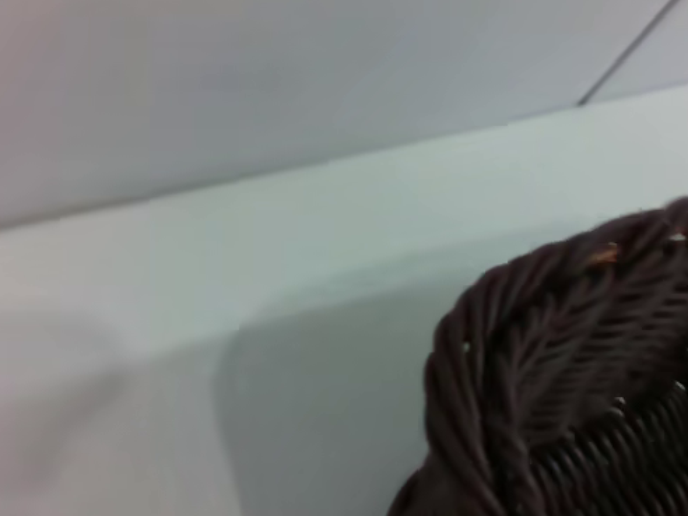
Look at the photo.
What depth would a depth sensor at the camera report for the spot at pixel column 143, row 298? Tell me briefly.

Estimated at 27.3 cm.

From this vantage point, how far off is the spot at pixel column 102, row 63? Tell me briefly.

The depth is 21.9 cm.

the depth at the spot at pixel column 81, row 32? Tell me briefly.

It's 20.5 cm away.

